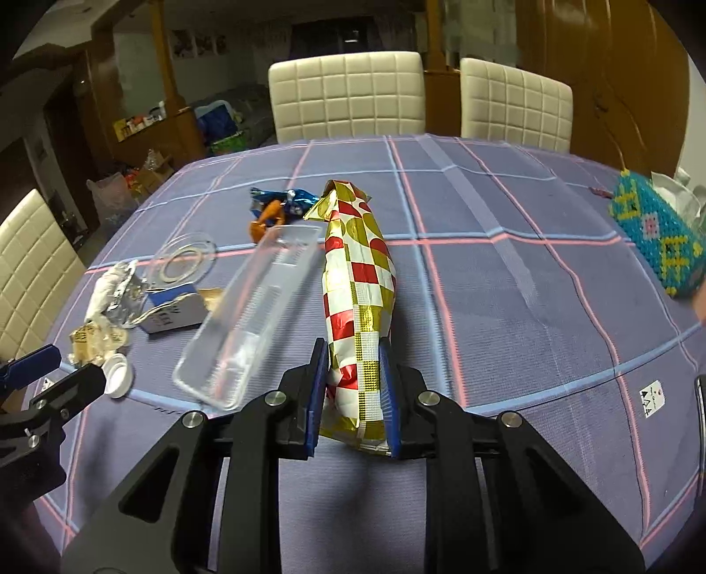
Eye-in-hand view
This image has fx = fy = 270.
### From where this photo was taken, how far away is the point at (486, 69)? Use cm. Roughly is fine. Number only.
47

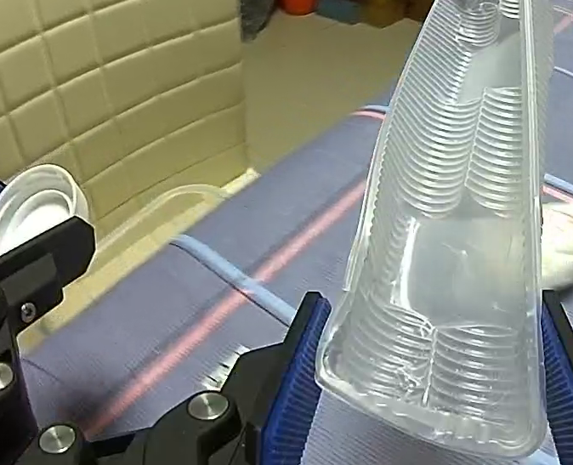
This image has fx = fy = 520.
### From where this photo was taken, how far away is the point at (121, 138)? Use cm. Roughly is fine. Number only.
62

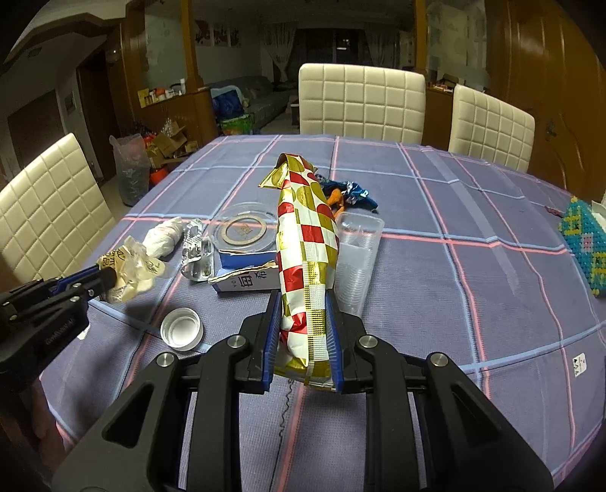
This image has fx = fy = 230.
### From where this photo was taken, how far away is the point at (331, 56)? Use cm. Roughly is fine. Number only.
431

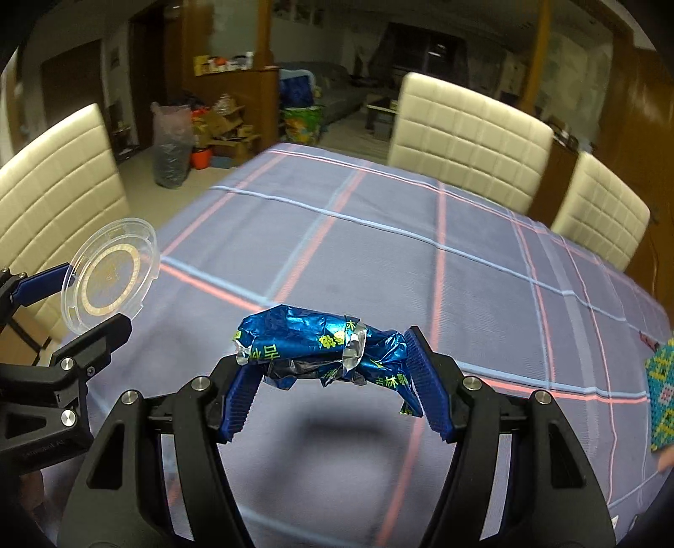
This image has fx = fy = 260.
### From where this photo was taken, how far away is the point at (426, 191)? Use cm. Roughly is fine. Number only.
42

